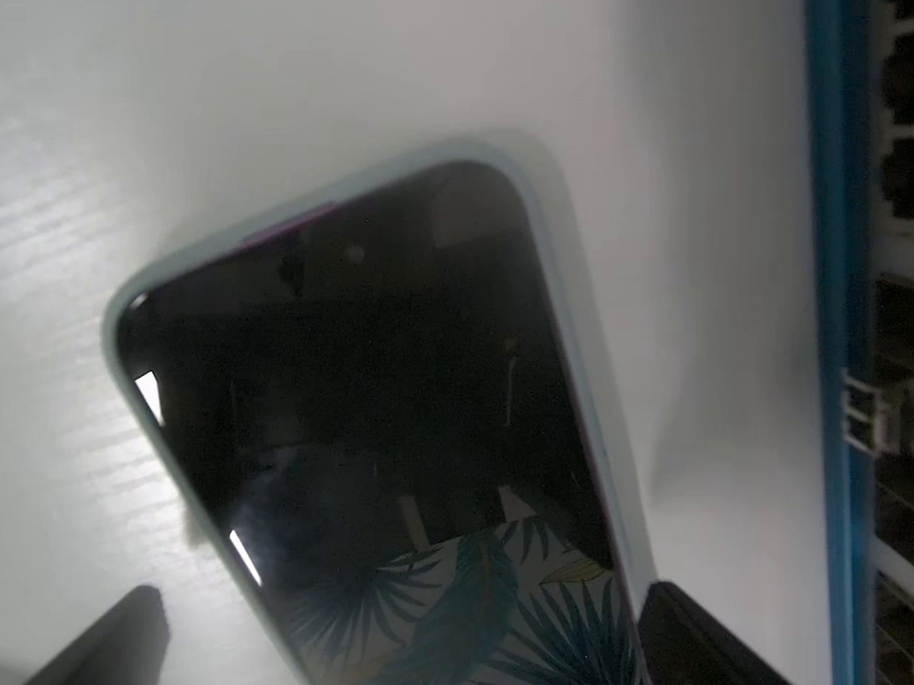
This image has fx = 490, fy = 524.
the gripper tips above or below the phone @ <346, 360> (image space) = below
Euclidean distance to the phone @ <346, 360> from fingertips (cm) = 5
